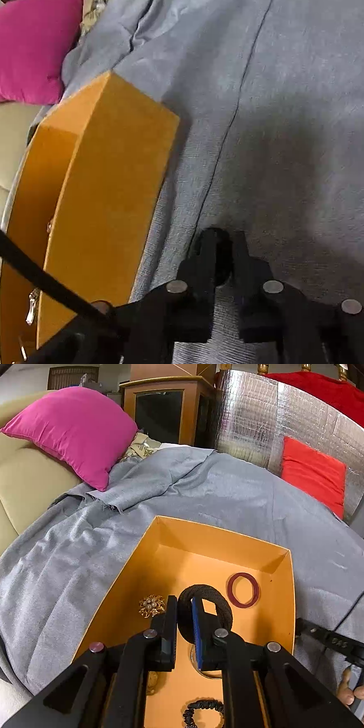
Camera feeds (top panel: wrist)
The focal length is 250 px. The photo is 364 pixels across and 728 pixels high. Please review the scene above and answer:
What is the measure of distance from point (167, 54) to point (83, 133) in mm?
211

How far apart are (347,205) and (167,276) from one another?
0.10 m

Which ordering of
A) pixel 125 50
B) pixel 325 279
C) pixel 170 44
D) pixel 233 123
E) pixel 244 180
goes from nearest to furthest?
1. pixel 325 279
2. pixel 244 180
3. pixel 233 123
4. pixel 170 44
5. pixel 125 50

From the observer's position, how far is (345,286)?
8.3cm

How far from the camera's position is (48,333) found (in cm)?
10.2

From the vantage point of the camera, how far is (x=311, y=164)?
120 mm

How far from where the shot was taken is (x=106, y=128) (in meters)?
0.13

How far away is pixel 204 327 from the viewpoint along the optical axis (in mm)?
68

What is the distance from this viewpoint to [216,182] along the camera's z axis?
0.15 meters

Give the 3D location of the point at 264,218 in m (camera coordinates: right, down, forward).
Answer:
(0.042, 0.019, 0.125)

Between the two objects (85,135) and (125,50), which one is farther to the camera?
(125,50)

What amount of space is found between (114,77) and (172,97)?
0.09 m

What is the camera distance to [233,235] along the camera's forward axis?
116 mm

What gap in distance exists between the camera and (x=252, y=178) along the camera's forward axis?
140 millimetres

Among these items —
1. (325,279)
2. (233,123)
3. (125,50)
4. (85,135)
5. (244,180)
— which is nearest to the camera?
(325,279)

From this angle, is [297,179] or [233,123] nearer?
[297,179]

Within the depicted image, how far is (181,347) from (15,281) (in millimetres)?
244

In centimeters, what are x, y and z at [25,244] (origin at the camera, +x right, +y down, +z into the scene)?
(-19.2, 7.5, 25.8)

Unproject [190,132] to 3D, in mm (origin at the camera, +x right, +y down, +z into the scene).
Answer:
(6, -36, 186)

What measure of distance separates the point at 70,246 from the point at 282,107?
14.6 cm

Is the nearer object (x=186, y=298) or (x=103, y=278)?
(x=186, y=298)

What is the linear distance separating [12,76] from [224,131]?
0.52 meters

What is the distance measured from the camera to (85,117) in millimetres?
209
